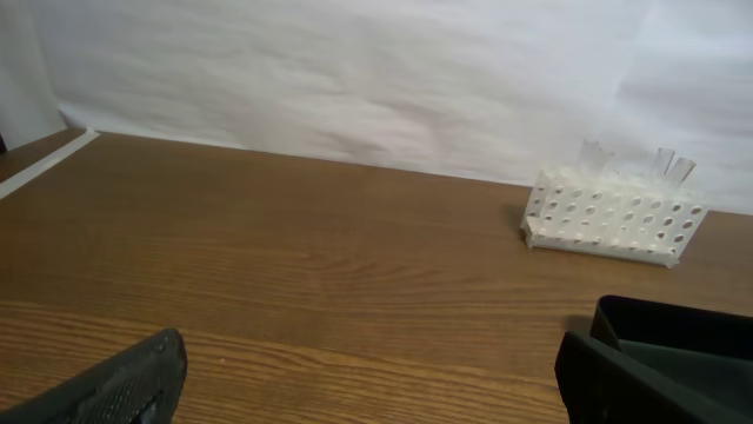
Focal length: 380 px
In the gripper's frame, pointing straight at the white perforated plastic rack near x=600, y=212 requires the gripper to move down.
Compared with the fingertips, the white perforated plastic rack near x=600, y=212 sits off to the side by 26.0 cm right.
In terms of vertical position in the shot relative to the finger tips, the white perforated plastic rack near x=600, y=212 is further up.
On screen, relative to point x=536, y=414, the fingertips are higher.
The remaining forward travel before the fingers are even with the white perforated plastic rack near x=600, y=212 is 33.2 cm.
